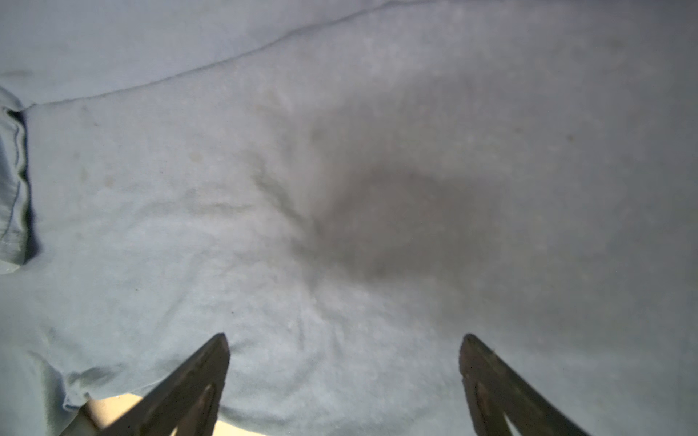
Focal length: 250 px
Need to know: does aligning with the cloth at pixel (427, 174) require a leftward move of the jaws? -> No.
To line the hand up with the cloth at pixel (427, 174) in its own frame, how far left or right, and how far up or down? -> 0.042 metres to the right, 0.051 metres up.
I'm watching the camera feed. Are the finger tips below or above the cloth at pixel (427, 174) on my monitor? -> Below.
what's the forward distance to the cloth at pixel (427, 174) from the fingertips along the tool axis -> 0.052 metres.
